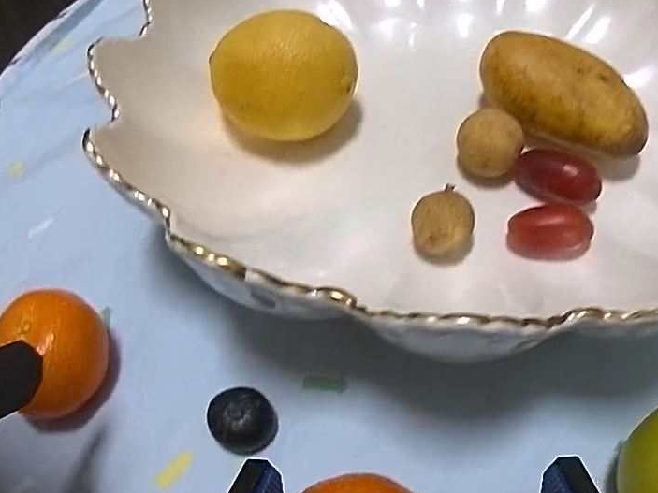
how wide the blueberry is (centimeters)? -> 2 centimeters
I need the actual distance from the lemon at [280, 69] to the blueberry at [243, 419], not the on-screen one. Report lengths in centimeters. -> 12 centimeters
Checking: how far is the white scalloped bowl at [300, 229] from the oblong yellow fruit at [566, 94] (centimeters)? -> 11 centimeters
